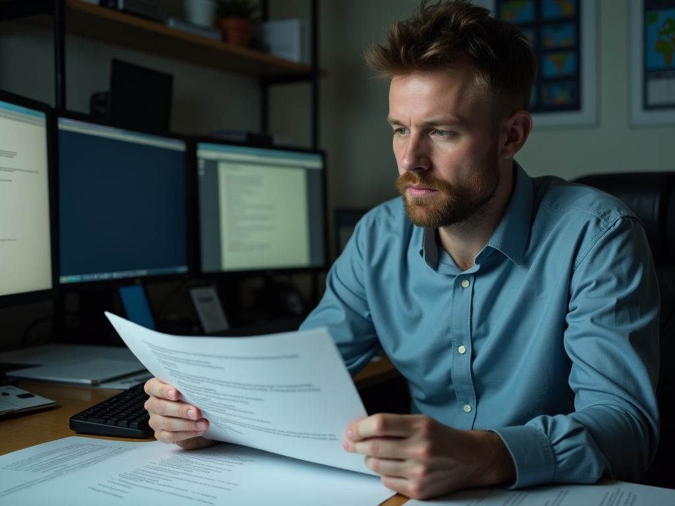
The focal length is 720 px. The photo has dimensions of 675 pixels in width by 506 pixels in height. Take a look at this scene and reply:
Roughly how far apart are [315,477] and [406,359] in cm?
48

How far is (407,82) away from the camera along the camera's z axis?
1.17 meters

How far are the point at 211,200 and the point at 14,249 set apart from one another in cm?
62

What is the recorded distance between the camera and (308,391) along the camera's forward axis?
733mm

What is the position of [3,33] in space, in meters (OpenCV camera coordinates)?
(-0.77, -0.51, 1.70)

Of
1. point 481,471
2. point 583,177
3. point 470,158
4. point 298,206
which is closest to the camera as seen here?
point 481,471

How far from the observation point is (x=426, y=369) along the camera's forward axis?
1.25 m

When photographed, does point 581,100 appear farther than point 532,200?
Yes

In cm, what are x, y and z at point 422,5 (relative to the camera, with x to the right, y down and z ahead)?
(15, -43, 125)

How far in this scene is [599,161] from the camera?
223cm

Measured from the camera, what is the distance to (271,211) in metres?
1.97

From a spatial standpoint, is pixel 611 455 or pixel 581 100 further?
pixel 581 100

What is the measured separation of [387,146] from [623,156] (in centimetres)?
82

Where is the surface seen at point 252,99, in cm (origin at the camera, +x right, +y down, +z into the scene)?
(-29, -54, 252)

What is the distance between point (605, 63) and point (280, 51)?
3.38ft

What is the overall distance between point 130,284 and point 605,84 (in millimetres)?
1535

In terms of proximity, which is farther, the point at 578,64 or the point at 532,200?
the point at 578,64

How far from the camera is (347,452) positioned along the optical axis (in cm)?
79

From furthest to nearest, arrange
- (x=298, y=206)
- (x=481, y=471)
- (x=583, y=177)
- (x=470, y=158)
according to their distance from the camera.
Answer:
(x=298, y=206) > (x=583, y=177) > (x=470, y=158) > (x=481, y=471)

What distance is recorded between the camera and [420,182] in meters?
1.16

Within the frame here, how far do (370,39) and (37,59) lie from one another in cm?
119

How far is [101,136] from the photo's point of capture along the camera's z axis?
61.4 inches

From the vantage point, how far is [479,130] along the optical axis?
117 centimetres
